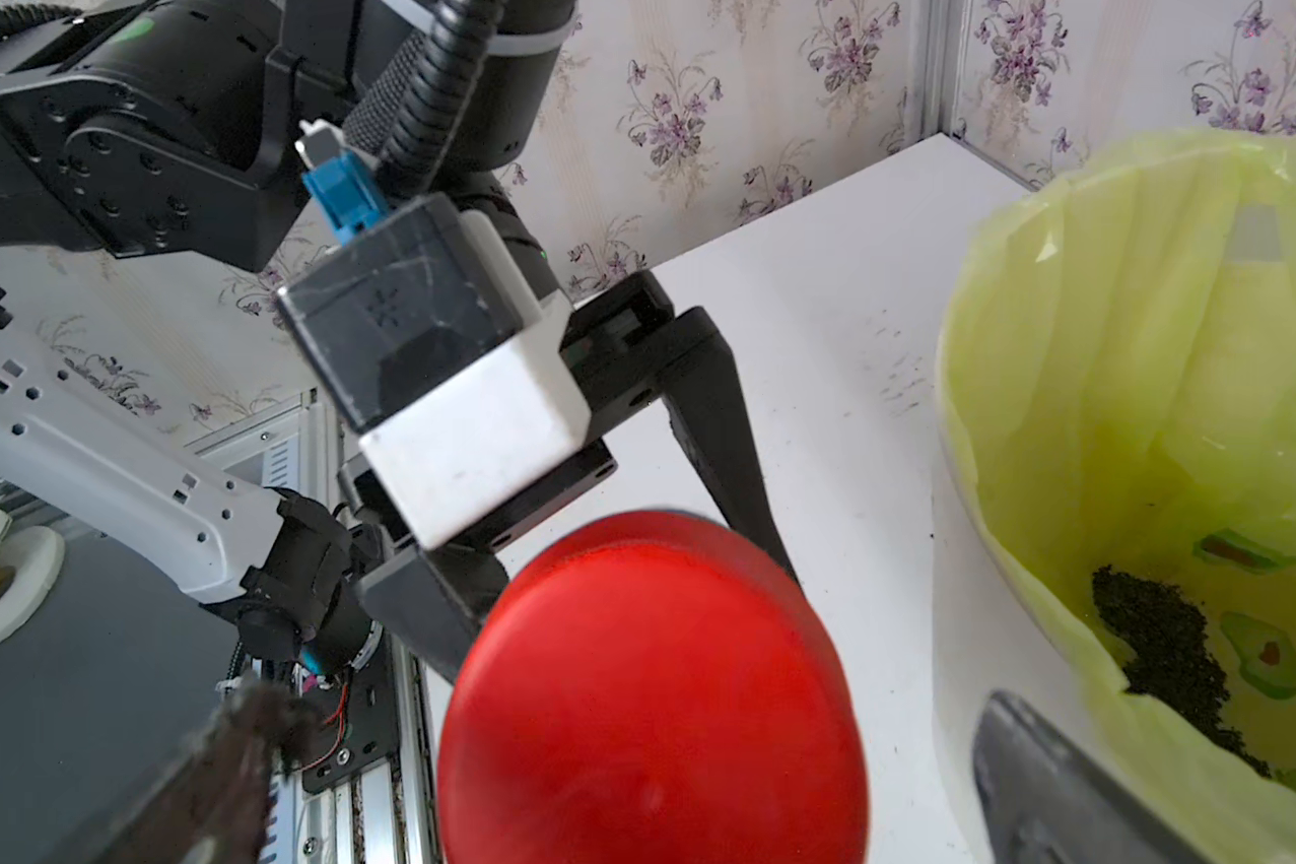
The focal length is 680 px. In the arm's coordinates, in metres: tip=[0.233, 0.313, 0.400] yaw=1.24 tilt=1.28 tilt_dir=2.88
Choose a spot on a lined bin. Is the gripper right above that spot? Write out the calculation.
Lined bin: pixel (1219, 390)
Where the gripper would land: (621, 731)
Offset right in the picture ≈ 0.238 m
Offset up in the picture ≈ 0.182 m
Picture right, in the arm's axes = (cos(yaw), sin(yaw)) = (cos(1.24), sin(1.24)) = (0.325, 0.946)
Picture up, in the arm's axes = (-sin(yaw), cos(yaw)) = (-0.946, 0.325)
Move = offset right × picture right + offset up × picture up = 0.238 × (0.325, 0.946) + 0.182 × (-0.946, 0.325) = (-0.095, 0.284) m
Goal = tip + move = (0.233, 0.313) + (-0.095, 0.284) = (0.138, 0.597) m
Length of the move = √((-0.095)² + 0.284²) = 0.299 m
Lined up (within 0.02 m)? 0.299 ≥ 0.02, so no
